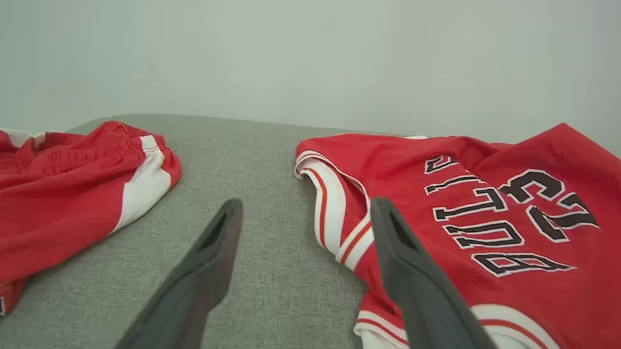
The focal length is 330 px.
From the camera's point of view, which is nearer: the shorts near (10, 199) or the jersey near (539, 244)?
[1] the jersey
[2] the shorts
[2] the shorts
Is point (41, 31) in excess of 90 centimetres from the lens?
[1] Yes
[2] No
[2] No
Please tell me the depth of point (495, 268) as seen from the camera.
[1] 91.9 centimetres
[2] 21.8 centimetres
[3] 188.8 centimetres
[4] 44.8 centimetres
[2] 21.8 centimetres
